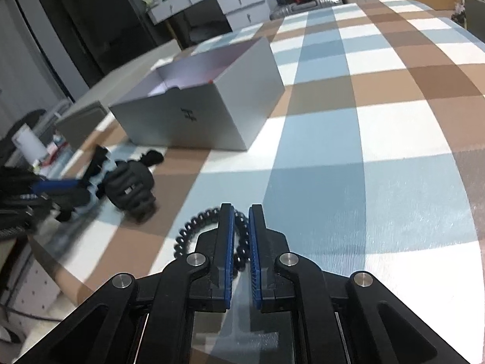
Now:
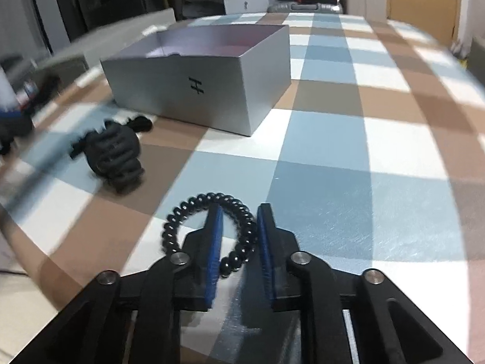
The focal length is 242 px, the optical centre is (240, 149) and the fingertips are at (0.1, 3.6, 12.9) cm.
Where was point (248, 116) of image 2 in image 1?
[239, 132]
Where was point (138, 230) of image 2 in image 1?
[155, 251]
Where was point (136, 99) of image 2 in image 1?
[147, 135]
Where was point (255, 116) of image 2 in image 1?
[248, 131]
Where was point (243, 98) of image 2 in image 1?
[229, 117]
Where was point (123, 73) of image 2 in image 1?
[131, 114]
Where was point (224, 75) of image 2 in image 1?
[209, 99]
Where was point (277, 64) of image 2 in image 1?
[261, 76]
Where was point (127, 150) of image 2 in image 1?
[138, 183]
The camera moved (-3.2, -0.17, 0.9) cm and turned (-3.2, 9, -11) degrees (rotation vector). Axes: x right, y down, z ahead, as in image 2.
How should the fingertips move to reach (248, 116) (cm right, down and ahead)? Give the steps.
Match in image 1: (239, 132)
Lens distortion: small
Corrected for the turn = (239, 132) rotated by (3.2, -9, 11) degrees = (205, 115)
Disparity in x = 205 - 248 = -43 px
Pixels from centre = 205 - 240 = -35 px
Depth = (focal length · move right - pixels from centre · move ahead) / disparity = (242 · (-3.2) - (-35) · 0.9) / (-43) = (-774.4 - (-31.5)) / (-43) = -742.9 / (-43) = 17.3 cm
Right of the camera = (x - centre x) · depth / focal length = (248 - 240) · 17.3 / 242 = 0.6 cm
Down from the camera = (y - centre y) · depth / focal length = (116 - 149) · 17.3 / 242 = -2.4 cm
From the fingertips = (right, down, depth) - fingertips = (0.6, -2.4, 17.3) - (0.1, 3.6, 12.9) = (0.5, -6.0, 4.4) cm
Between the fingers? no
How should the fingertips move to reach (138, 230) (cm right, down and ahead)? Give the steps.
Match in image 1: (155, 251)
Lens distortion: too large to triangulate
Depth by eye ≈ 13.4 cm
Right of the camera ≈ -6.3 cm
Down from the camera ≈ 5.0 cm
From the fingertips = (right, down, depth) - fingertips = (-6.3, 5.0, 13.4) - (0.1, 3.6, 12.9) = (-6.4, 1.4, 0.5) cm
Between the fingers? no
